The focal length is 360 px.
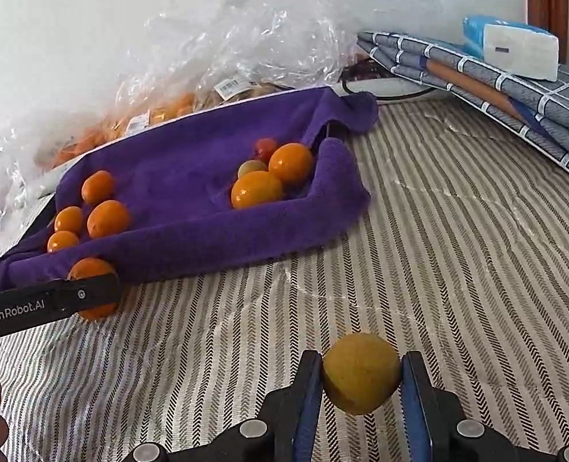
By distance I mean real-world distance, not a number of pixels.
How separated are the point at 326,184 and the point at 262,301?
0.08 metres

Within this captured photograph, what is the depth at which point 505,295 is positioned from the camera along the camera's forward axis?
15.3 centimetres

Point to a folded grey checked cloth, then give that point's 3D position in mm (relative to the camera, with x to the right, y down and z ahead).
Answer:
(528,104), at (179, -105, 214)

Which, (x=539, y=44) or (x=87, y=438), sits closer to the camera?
(x=87, y=438)

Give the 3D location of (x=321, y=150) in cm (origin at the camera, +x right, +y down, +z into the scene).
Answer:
(2.4, -5.5, 24.0)

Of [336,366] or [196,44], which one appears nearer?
[336,366]

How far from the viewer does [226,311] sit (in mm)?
198

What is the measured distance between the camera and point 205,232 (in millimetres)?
210

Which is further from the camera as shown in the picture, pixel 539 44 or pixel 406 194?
pixel 539 44

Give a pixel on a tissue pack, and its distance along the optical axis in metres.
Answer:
(519, 48), 0.278 metres

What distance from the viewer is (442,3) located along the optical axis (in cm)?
42.8

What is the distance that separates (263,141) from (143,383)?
0.21 meters

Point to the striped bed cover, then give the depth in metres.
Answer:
(528, 311), 0.141 metres

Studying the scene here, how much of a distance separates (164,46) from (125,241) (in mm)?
394

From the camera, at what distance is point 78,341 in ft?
0.71

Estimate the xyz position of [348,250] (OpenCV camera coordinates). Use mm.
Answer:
(38, 11, 208)

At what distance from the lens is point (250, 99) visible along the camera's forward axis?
1.204ft

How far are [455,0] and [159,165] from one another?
0.48m

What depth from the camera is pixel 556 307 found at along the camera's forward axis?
0.446ft

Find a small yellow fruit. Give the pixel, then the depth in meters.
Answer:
[362, 373], 0.100 meters

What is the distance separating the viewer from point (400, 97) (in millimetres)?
334
